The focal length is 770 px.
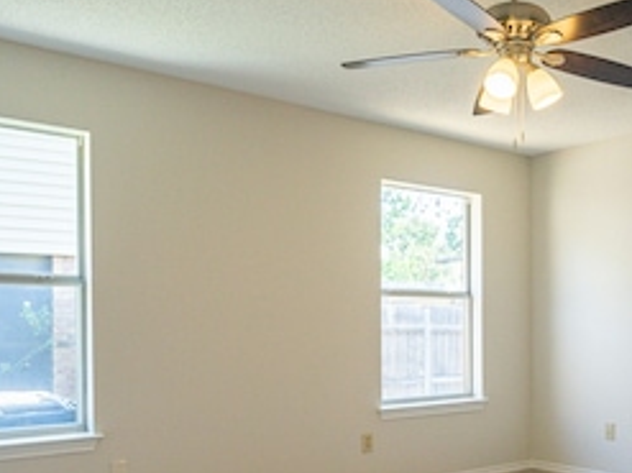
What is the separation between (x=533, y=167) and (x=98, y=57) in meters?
3.17

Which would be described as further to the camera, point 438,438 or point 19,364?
point 438,438

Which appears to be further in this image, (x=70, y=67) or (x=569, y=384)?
(x=569, y=384)

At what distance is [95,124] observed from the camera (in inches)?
171

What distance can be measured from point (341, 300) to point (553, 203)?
1.93 m

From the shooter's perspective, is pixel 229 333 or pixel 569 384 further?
pixel 569 384

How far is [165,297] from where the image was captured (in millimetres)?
4405

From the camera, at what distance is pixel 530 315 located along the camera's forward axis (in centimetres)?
583

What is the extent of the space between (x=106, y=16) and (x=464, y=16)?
5.93 ft

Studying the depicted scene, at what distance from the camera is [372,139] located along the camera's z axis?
17.2 feet

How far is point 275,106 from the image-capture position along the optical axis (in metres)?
4.89

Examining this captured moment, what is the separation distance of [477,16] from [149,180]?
236cm

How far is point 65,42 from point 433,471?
3.36m

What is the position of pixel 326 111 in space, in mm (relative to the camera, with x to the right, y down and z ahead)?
(108, -758, 5041)

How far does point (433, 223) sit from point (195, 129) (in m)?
1.84

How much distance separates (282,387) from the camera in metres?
4.70

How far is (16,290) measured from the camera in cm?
414

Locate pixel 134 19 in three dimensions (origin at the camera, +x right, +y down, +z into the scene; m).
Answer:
(-0.73, -0.91, 3.77)

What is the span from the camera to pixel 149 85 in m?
4.52

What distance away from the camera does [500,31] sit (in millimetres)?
2794

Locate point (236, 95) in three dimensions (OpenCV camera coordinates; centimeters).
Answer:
(-40, -78, 477)
